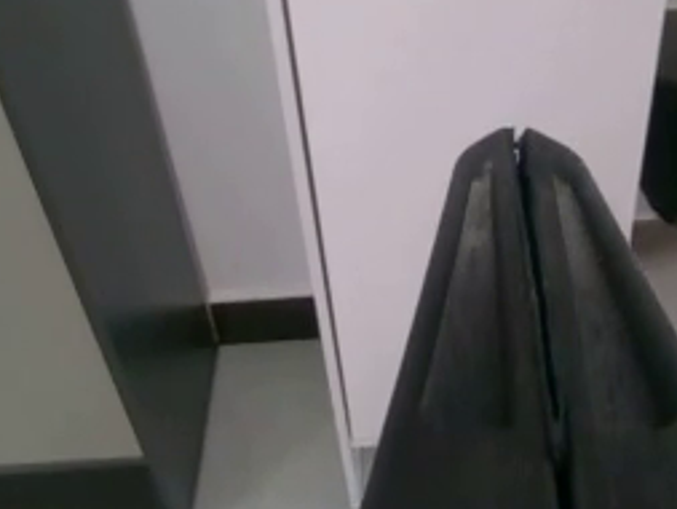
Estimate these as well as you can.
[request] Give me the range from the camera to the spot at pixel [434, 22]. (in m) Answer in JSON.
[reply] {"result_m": 0.535}
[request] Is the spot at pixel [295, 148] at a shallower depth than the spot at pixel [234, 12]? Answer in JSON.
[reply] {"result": true}
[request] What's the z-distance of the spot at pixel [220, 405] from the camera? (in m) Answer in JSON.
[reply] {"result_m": 1.026}
